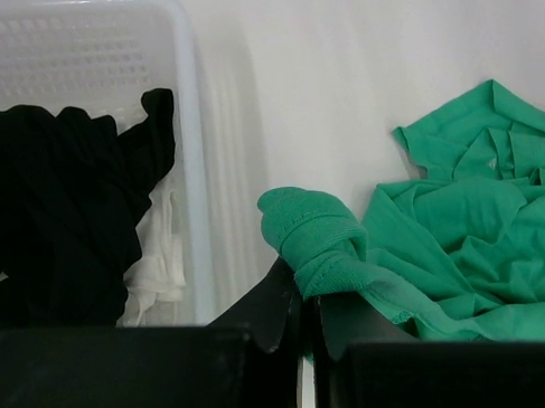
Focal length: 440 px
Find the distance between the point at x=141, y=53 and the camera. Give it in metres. Maybe 0.385 metres.
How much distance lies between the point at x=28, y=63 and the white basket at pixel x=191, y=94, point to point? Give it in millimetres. I'd say 167 millimetres.
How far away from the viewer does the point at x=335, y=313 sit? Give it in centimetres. Roughly 8.6 centimetres.
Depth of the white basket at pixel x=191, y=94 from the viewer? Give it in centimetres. It's about 32.3 centimetres away.
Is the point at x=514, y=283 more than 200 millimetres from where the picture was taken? Yes.
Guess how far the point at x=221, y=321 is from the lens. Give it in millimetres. Approximately 82 millimetres.
